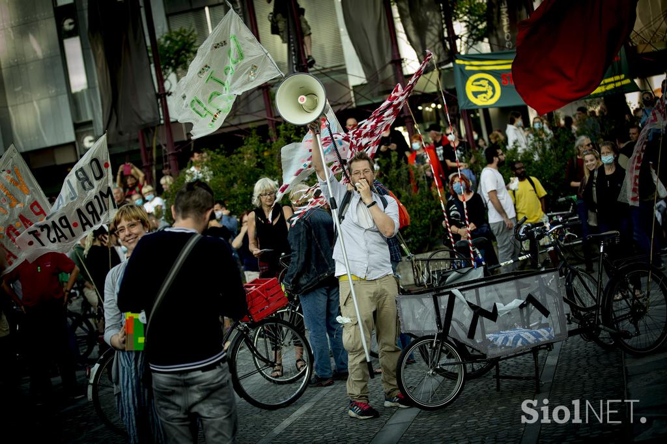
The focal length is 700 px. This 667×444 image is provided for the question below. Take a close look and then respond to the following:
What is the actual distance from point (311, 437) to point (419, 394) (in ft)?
3.19

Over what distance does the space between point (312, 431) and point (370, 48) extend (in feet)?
43.4

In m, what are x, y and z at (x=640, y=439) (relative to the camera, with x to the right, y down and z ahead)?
(1.91, 1.35, 4.38)

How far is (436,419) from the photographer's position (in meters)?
5.68

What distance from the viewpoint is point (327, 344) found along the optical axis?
7.50 meters

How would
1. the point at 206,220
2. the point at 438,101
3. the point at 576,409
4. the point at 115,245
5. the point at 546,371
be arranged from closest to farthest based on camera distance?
the point at 206,220 → the point at 576,409 → the point at 546,371 → the point at 115,245 → the point at 438,101

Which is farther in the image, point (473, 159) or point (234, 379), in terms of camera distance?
point (473, 159)

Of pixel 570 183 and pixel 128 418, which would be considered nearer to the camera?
pixel 128 418

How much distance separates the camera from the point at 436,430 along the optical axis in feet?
17.6

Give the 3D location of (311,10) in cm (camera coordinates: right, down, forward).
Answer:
(-82, -794, 2641)

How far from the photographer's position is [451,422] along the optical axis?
5.52 meters

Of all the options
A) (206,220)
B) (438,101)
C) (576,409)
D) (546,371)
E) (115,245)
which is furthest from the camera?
(438,101)

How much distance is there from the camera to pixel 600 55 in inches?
273

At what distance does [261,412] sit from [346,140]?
2.79 m

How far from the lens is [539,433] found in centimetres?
486

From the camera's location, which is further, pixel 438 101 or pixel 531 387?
pixel 438 101

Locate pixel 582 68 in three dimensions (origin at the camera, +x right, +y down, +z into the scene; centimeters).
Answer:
(251, -155, 707)

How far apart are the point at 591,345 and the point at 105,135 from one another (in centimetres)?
547

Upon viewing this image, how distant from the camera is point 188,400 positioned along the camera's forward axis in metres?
3.94

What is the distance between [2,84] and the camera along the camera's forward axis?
30938mm

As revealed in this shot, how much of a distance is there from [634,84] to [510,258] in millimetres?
7084

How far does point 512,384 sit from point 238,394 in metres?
2.64

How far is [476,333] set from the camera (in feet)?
18.8
